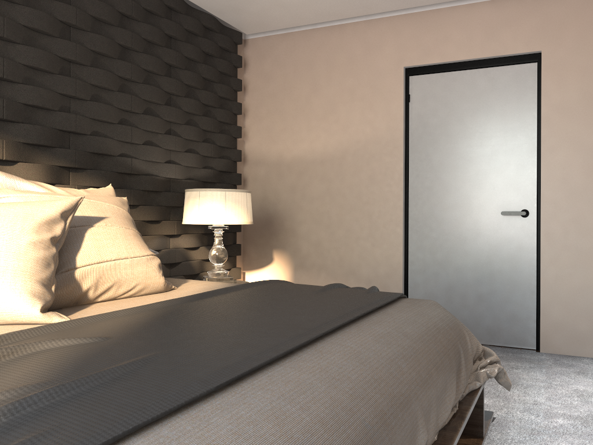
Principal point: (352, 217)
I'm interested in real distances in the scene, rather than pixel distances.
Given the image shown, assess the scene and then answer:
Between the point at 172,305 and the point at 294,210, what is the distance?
269 cm

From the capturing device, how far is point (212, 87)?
4020mm

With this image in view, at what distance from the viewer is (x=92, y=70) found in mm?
2966

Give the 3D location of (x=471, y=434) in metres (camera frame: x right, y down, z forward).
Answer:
(0.49, 0.90, 2.11)

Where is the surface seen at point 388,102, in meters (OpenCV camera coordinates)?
(0.28, -0.89, 3.98)

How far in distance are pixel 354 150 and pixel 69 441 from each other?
3.48 metres

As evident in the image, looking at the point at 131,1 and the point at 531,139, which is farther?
the point at 531,139

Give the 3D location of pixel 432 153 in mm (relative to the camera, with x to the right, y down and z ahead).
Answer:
(615, -490, 3894)

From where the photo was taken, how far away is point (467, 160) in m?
3.79

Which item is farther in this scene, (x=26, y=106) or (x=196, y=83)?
(x=196, y=83)

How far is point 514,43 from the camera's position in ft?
11.8

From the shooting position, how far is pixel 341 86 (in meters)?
4.14

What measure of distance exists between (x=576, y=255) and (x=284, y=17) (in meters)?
2.81

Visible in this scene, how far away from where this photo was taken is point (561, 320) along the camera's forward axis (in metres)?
3.48

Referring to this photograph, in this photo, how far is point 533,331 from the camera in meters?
3.60

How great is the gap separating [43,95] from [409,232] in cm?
255

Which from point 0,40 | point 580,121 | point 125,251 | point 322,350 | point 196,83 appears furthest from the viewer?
point 196,83

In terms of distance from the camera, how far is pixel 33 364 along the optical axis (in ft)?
3.38

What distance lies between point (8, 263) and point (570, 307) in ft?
10.5

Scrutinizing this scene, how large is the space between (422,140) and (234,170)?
1.59 m

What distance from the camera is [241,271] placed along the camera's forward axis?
4499 mm

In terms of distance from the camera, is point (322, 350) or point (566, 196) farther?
point (566, 196)

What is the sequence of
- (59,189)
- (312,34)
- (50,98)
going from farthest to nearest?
1. (312,34)
2. (50,98)
3. (59,189)
